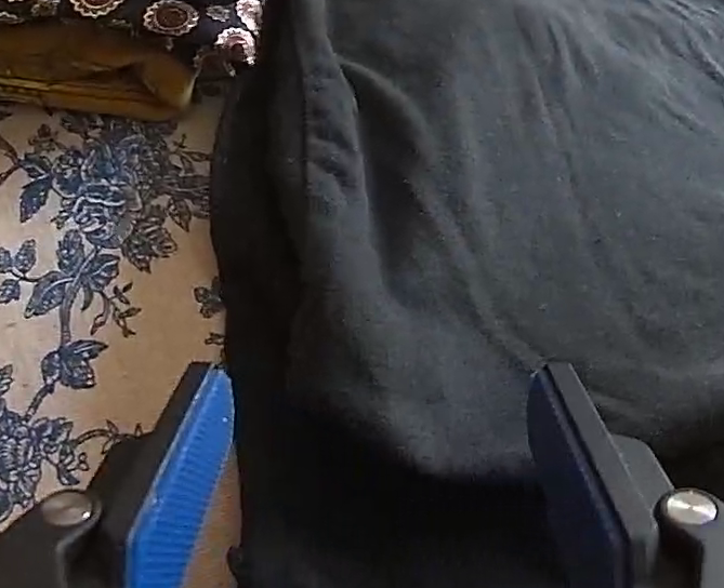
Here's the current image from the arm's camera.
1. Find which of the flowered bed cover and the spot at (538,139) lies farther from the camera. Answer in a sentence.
Of the flowered bed cover and the spot at (538,139), the one with the larger depth is the spot at (538,139).
